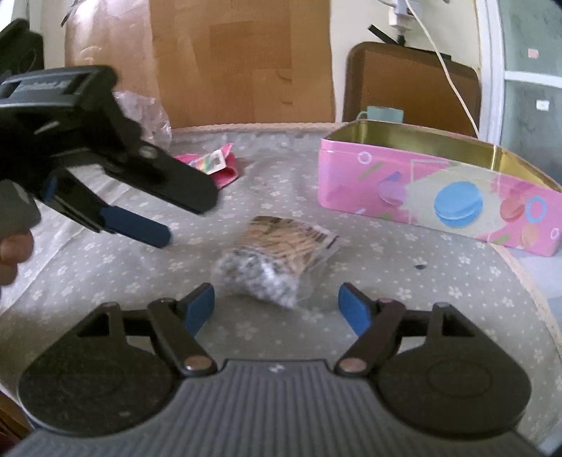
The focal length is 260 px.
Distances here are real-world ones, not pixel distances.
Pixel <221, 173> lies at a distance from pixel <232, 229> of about 15 cm.
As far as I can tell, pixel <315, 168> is 40 cm from the camera.
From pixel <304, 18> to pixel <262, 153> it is 33 cm.
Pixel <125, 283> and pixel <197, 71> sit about 53 cm from each other.
